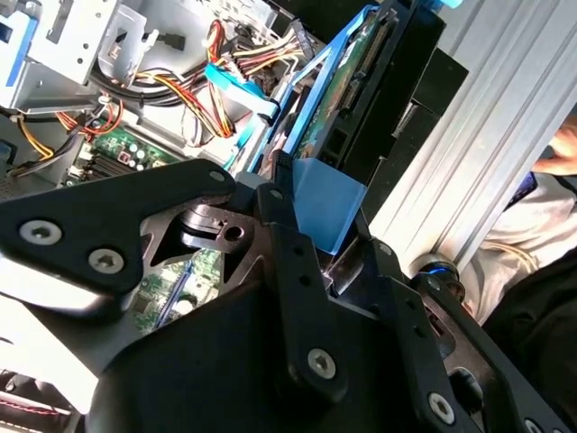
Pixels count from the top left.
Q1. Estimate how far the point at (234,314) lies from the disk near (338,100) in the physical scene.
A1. 9.7 cm.

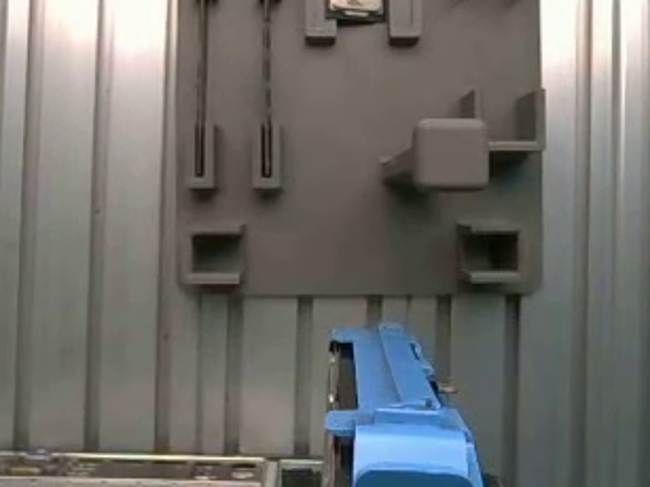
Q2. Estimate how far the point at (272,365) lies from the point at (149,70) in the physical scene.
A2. 18.2 cm.

